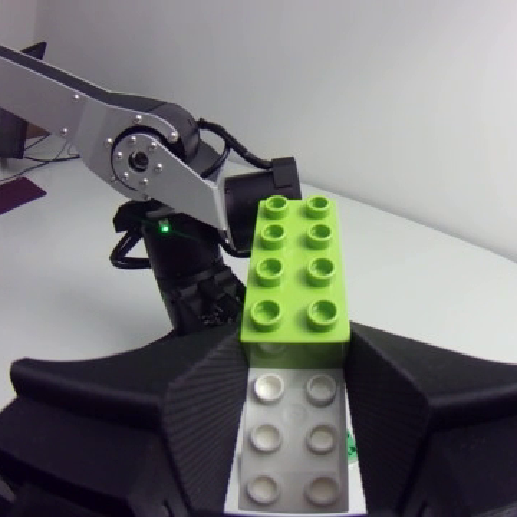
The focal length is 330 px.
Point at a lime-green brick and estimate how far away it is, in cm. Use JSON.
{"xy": [295, 332], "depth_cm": 9.6}
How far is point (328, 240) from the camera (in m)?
0.116
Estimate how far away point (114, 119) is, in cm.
17.5
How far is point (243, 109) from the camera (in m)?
0.892
